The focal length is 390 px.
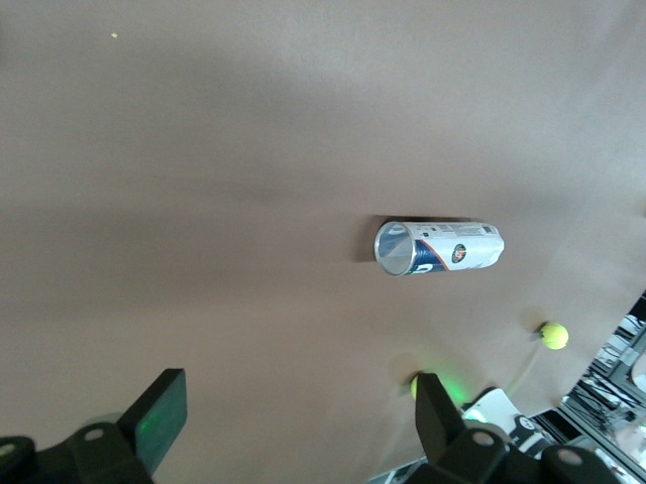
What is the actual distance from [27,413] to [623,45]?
969 mm

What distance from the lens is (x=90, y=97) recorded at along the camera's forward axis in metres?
0.313

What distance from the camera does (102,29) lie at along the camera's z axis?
29.6cm

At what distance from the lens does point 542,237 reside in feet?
2.649

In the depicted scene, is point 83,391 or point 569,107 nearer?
point 83,391

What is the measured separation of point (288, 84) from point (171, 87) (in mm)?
112

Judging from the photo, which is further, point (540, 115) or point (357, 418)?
point (357, 418)

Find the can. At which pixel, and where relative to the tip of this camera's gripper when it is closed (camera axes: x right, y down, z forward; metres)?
(439, 248), offset (0.165, -0.059, 0.368)

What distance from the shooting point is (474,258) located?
0.580 meters

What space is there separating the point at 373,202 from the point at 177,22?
30.4 cm

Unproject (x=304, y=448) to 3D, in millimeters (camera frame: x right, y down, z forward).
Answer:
(-41, 383, 737)

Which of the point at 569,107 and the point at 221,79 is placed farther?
the point at 569,107

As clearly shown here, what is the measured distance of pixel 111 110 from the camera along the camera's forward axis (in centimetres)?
32.4

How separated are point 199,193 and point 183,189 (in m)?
0.017

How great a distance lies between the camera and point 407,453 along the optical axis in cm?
100.2

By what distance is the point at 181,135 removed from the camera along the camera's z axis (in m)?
0.361

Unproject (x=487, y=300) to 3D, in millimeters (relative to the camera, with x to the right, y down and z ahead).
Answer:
(337, 115, 817)

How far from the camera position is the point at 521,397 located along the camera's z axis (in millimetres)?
1259
